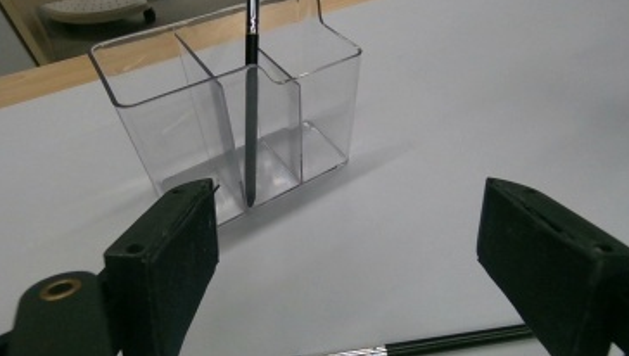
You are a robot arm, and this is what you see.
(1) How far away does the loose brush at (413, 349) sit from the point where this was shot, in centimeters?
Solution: 18.0 centimeters
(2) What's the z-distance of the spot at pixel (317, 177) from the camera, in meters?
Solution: 0.260 meters
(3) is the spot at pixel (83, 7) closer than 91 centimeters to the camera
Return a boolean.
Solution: false
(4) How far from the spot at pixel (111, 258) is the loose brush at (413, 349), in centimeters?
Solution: 15.8 centimeters
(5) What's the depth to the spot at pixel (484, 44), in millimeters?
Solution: 385 millimeters
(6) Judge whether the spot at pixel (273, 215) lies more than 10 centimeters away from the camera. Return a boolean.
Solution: true
